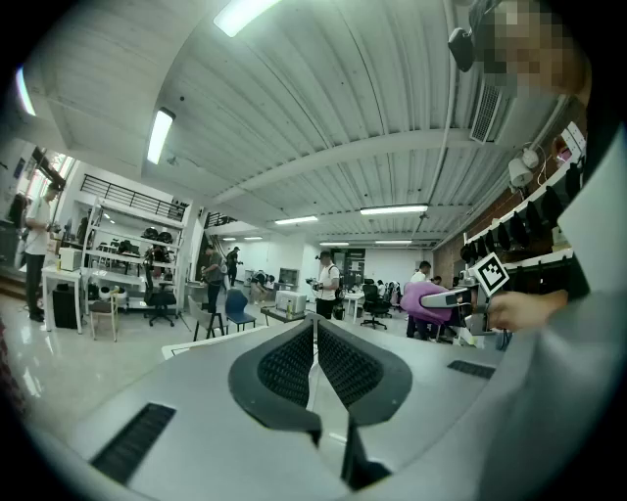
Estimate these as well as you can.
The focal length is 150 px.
1. Check whether the distance from the camera to point 418,182 is below 4.9m. Reply YES or NO.
YES
2. Judging from the image, how far is point 402,196 from point 219,130? Measure in meters.
3.39m
3. Depth ordering question: point 219,130 in front of point 293,270 relative to the camera? Reply YES or NO.
YES
4. Let me know the depth of point 298,301. Measure in meters.
2.16m
5. Judging from the image, how far is point 274,238 from point 298,301? Measure in meters.
4.35m
6. closer to camera: point 274,238 or point 402,196?
point 402,196
